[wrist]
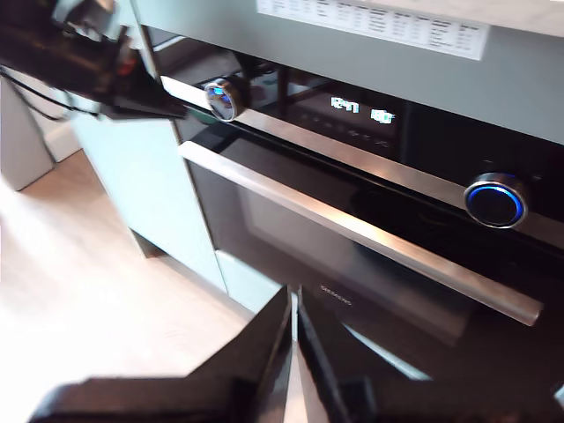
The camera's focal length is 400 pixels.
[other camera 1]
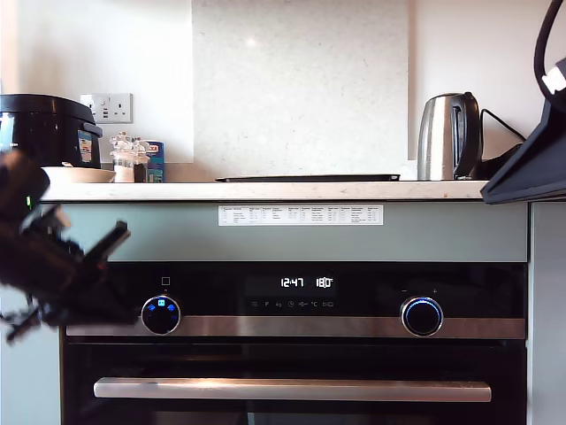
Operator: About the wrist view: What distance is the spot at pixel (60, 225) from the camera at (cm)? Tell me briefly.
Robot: About 167.2 cm.
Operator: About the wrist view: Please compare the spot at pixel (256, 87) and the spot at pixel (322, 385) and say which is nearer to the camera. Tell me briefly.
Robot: The spot at pixel (322, 385).
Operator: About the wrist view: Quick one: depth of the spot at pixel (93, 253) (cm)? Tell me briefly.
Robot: 155.6 cm, roughly.
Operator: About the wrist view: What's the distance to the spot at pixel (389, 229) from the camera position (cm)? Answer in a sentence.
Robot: The spot at pixel (389, 229) sits about 57.0 cm away.
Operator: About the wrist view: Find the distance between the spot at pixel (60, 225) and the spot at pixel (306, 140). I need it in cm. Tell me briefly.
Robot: Approximately 148.0 cm.
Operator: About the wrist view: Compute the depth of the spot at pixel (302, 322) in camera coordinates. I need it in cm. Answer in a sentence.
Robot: It's 10.6 cm away.
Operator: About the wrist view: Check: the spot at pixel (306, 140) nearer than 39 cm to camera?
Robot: no
